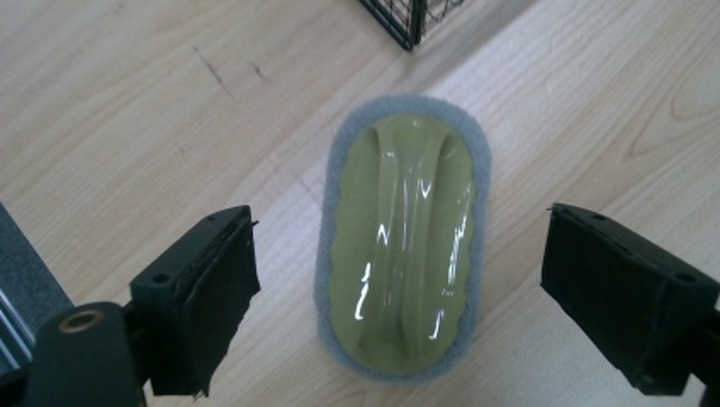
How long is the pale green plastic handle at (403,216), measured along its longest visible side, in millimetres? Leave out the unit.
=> 114
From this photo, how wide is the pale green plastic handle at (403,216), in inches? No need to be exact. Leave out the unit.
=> 2
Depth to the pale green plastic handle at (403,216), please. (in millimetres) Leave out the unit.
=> 157
